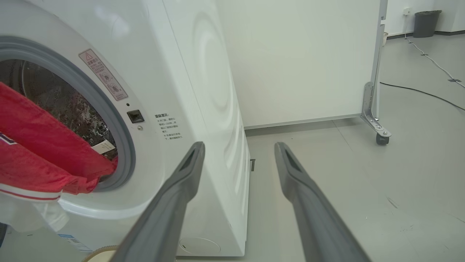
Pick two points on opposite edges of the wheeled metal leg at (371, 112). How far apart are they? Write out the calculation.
Real span ≈ 25.6 cm
Opposite edges: (364, 91), (382, 144)
Apparent span = √((382 - 364)² + (144 - 91)²) = 56 px
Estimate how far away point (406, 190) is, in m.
0.56
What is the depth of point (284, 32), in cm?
71.2
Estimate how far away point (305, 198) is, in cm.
7.0
